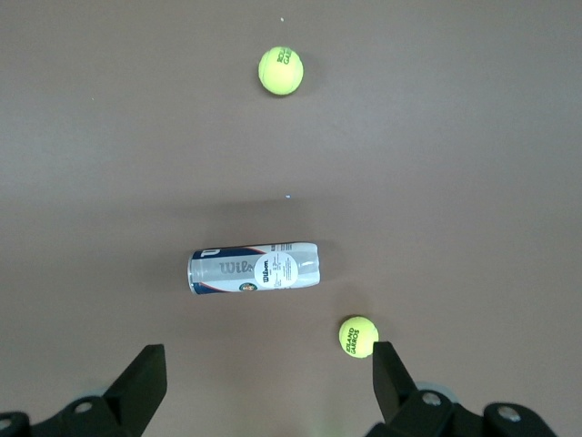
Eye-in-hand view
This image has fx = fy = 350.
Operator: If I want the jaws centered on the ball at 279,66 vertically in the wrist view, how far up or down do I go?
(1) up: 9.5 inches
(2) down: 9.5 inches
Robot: (1) up: 9.5 inches
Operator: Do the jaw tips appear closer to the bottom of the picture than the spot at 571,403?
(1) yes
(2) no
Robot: (2) no
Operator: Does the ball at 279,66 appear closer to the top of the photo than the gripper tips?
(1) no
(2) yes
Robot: (2) yes
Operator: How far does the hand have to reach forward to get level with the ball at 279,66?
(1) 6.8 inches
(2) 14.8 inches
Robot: (2) 14.8 inches
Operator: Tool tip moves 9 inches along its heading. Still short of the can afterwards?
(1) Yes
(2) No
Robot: (1) Yes
